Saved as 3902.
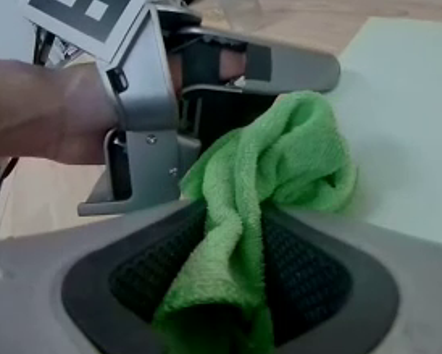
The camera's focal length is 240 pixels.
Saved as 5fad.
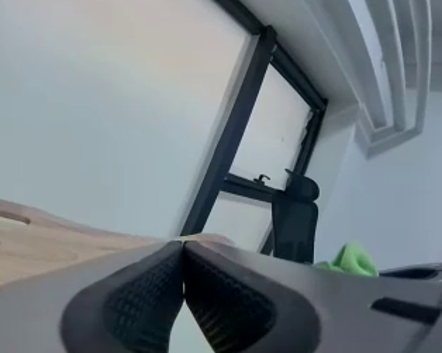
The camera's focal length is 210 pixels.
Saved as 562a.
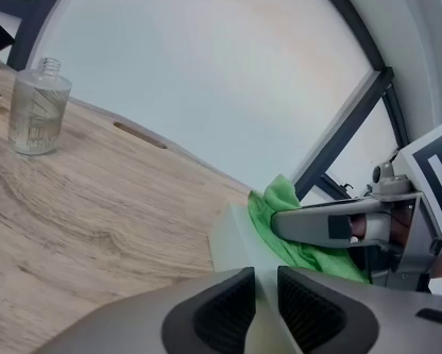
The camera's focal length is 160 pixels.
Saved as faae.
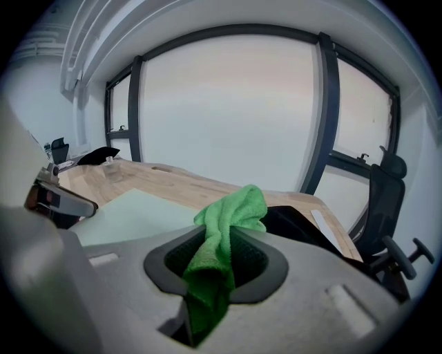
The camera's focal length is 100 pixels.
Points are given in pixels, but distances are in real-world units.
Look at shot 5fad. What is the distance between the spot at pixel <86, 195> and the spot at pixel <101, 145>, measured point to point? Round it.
Straight line: 22 centimetres.

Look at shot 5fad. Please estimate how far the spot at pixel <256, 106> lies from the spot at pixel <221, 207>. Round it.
It comes to 60 centimetres.

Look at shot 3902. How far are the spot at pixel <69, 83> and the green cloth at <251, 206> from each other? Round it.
I get 10 centimetres.

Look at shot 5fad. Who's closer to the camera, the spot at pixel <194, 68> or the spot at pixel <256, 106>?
The spot at pixel <194, 68> sits closer.

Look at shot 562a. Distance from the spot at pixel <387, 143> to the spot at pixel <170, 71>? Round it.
Approximately 155 centimetres.

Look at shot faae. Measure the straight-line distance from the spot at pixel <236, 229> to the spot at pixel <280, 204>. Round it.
The distance is about 25 centimetres.

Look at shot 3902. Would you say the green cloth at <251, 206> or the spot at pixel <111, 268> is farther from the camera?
I'd go with the green cloth at <251, 206>.

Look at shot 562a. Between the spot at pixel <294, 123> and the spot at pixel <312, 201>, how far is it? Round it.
Close to 59 centimetres.

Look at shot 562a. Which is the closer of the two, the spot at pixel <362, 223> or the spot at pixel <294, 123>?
The spot at pixel <362, 223> is nearer.

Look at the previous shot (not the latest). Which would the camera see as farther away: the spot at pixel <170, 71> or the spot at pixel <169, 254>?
The spot at pixel <170, 71> is the more distant one.

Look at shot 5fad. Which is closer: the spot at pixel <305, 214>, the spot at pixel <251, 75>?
That's the spot at pixel <251, 75>.

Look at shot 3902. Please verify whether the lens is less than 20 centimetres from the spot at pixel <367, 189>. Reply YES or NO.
YES

